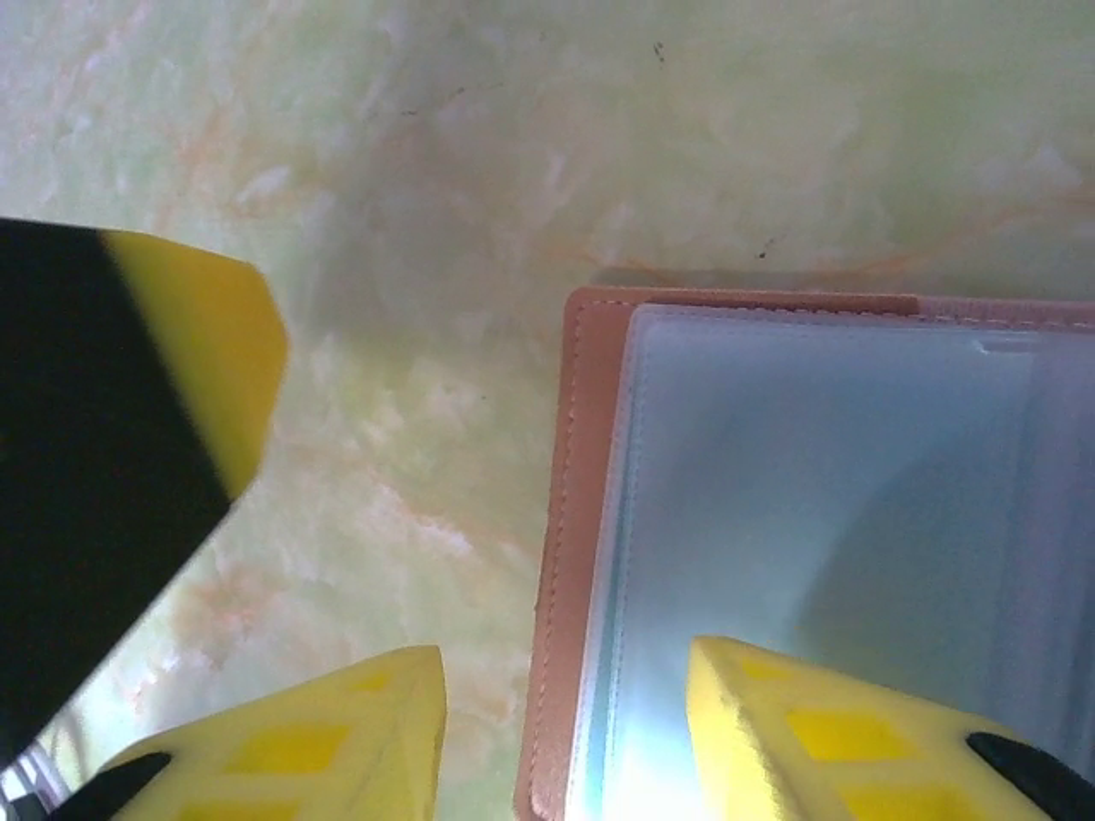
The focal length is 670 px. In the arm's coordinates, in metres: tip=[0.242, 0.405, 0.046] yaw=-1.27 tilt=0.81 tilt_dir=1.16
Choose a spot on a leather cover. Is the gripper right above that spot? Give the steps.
Leather cover: at (599, 312)
Spot straight below the gripper: (659, 631)
Error right in the image ≈ -0.012 m
Error up in the image ≈ 0.057 m
Image right, in the arm's axes = (cos(yaw), sin(yaw)) = (cos(-1.27), sin(-1.27)) = (0.296, -0.955)
Image up, in the arm's axes = (-sin(yaw), cos(yaw)) = (0.955, 0.296)
Move = error right * image right + error up * image up = -0.012 * (0.296, -0.955) + 0.057 * (0.955, 0.296) = (0.051, 0.028) m
New position = tip + move = (0.242, 0.405) + (0.051, 0.028) = (0.293, 0.433) m
Distance to move = sqrt(0.051^2 + 0.028^2) = 0.058 m
Lined up (within 0.02 m)? 0.058 >= 0.02, so no
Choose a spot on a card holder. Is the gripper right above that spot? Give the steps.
Card holder: at (852, 495)
Spot straight below the gripper: (659, 631)
Error right in the image ≈ 0.032 m
Error up in the image ≈ 0.023 m
Image right, in the arm's axes = (cos(yaw), sin(yaw)) = (cos(-1.27), sin(-1.27)) = (0.296, -0.955)
Image up, in the arm's axes = (-sin(yaw), cos(yaw)) = (0.955, 0.296)
Move = error right * image right + error up * image up = 0.032 * (0.296, -0.955) + 0.023 * (0.955, 0.296) = (0.031, -0.024) m
New position = tip + move = (0.242, 0.405) + (0.031, -0.024) = (0.273, 0.381) m
Distance to move = sqrt(0.031^2 + (-0.024)^2) = 0.039 m
Lined up (within 0.02 m)? 0.039 >= 0.02, so no
